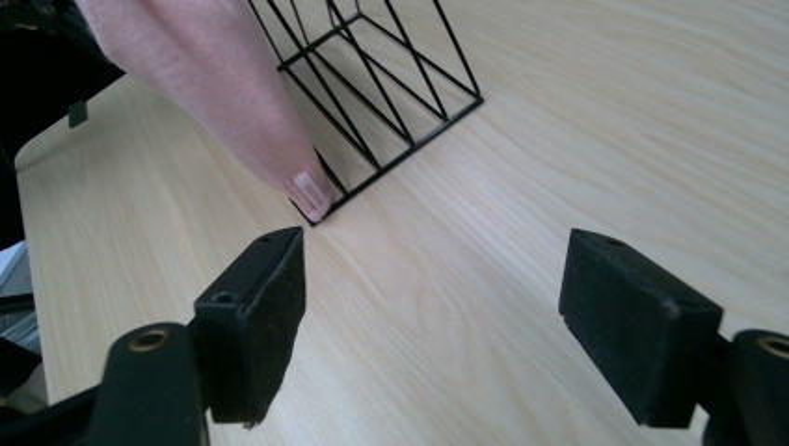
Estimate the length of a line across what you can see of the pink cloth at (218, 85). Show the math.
Actual span: about 5.7 cm
Opposite edges: (193, 117), (261, 34)
Span in the image = sqrt((261 - 193)^2 + (117 - 34)^2) = 107 px
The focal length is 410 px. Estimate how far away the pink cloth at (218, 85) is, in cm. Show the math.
Depth = focal length * actual span / span in the image = 410 * 5.7 / 107 = 21.8 cm
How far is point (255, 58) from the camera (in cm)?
21.3
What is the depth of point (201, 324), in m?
0.067
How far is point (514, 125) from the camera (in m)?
0.291
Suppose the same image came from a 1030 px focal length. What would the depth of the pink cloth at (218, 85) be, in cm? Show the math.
Depth = focal length * actual span / span in the image = 1030 * 5.7 / 107 = 54.9 cm
